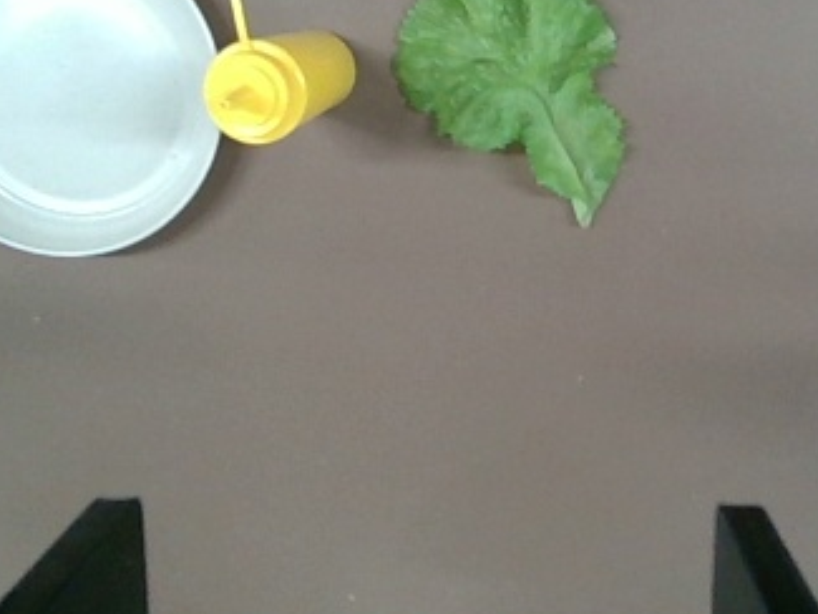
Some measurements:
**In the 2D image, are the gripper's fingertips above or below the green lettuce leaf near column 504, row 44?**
The gripper's fingertips appear below the green lettuce leaf near column 504, row 44 in the 2D image.

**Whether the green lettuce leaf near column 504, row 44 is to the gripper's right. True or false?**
true

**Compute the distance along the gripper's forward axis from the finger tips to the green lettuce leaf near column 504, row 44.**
411 millimetres from the fingertips.

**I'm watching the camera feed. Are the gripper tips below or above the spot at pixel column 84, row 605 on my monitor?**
In the frame, the gripper tips are above the spot at pixel column 84, row 605.

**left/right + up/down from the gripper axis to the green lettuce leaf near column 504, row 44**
It's 16 millimetres to the right and 87 millimetres up in the gripper's frame.

